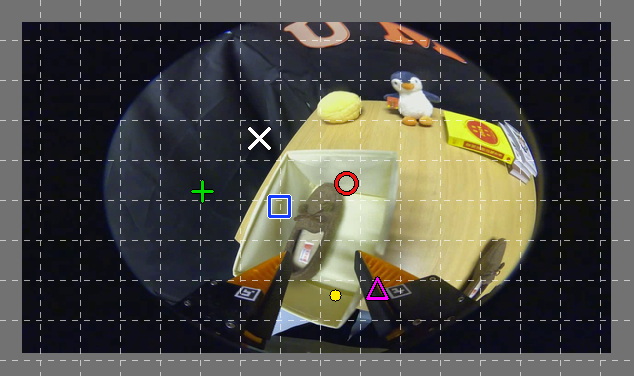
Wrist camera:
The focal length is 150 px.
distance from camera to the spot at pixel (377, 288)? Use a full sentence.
From the lens, the spot at pixel (377, 288) is about 7.6 centimeters away.
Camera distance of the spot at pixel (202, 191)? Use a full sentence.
Looking through the camera, the spot at pixel (202, 191) is about 58.8 centimeters away.
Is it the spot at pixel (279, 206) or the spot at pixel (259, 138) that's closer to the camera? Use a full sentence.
The nearer to the camera, of the spot at pixel (279, 206) and the spot at pixel (259, 138), is the spot at pixel (279, 206).
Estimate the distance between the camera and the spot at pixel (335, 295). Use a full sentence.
The depth at the spot at pixel (335, 295) is 23.4 centimeters.
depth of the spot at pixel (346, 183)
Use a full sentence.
The camera is separated from the spot at pixel (346, 183) by 30.3 centimeters.
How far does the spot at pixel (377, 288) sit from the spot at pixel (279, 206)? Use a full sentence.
The Euclidean distance from the spot at pixel (279, 206) to the spot at pixel (377, 288) measures 23.5 centimeters.
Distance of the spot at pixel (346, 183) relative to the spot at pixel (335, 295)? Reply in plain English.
Straight-line distance, the spot at pixel (335, 295) to the spot at pixel (346, 183): 26.6 centimeters.
